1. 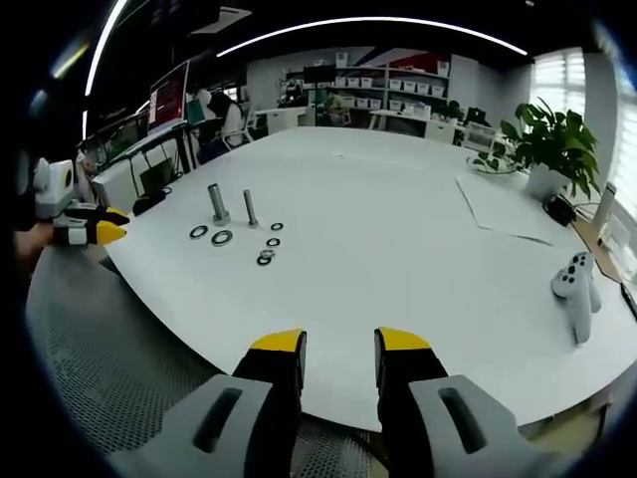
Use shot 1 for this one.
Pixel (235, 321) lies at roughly 179mm from the camera.
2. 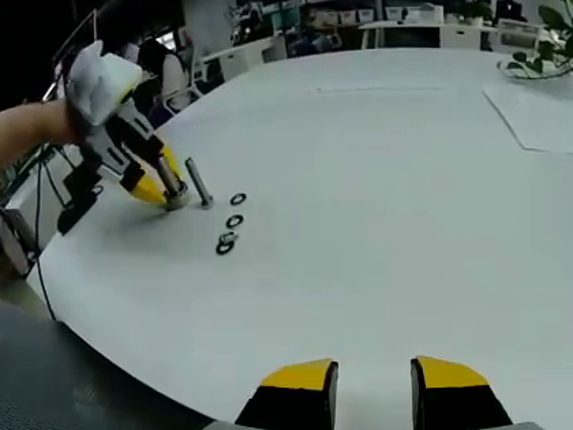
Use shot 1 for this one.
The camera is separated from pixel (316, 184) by 423mm.
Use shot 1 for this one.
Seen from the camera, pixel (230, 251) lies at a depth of 261mm.
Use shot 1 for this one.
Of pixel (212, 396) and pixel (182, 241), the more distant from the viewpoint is pixel (182, 241).
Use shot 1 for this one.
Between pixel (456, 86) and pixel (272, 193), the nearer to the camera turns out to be pixel (272, 193).
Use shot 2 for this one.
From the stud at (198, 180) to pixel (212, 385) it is 208mm.
